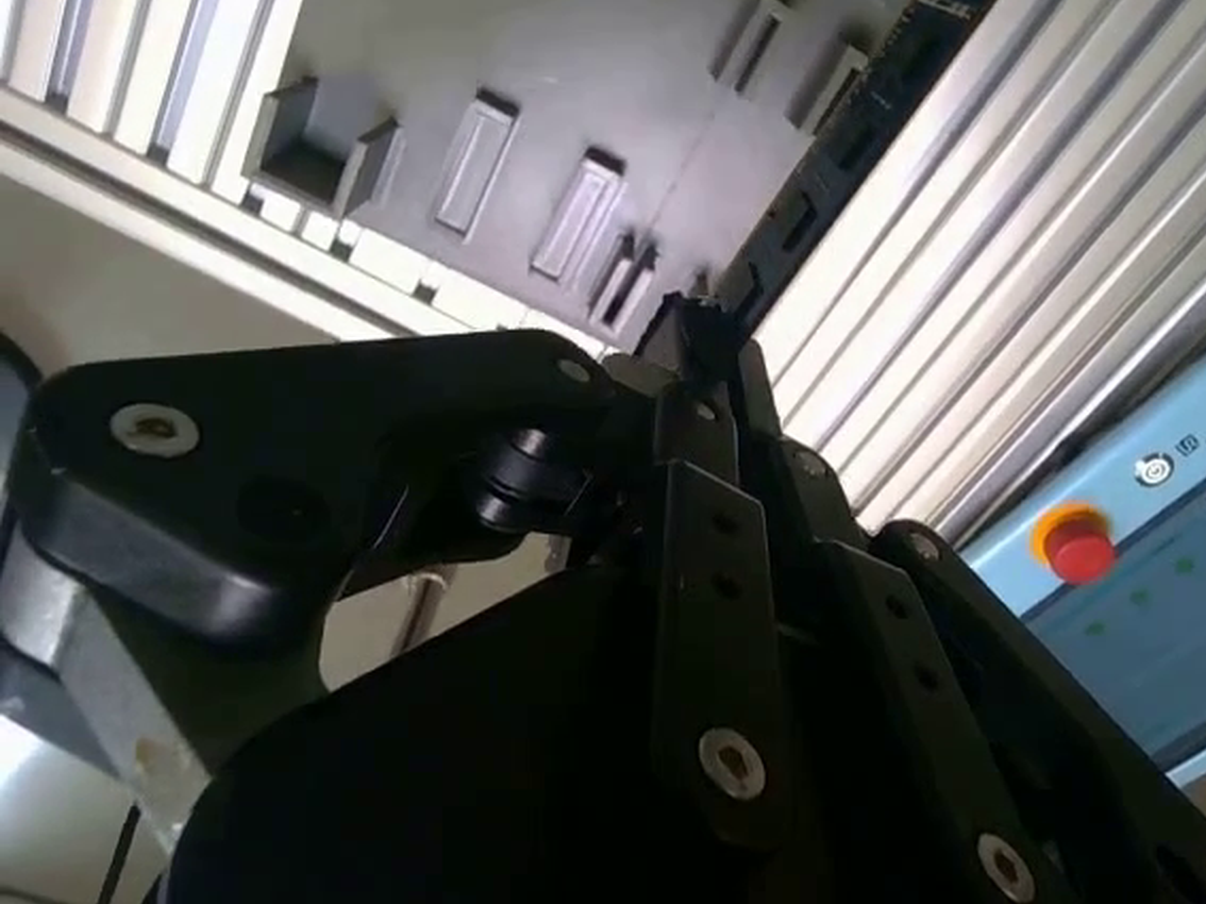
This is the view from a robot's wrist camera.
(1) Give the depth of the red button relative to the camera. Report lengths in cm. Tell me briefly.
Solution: The range from the camera to the red button is 38.1 cm.
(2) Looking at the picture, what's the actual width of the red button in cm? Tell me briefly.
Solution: To grasp the red button, the gripper must open about 2.9 cm.
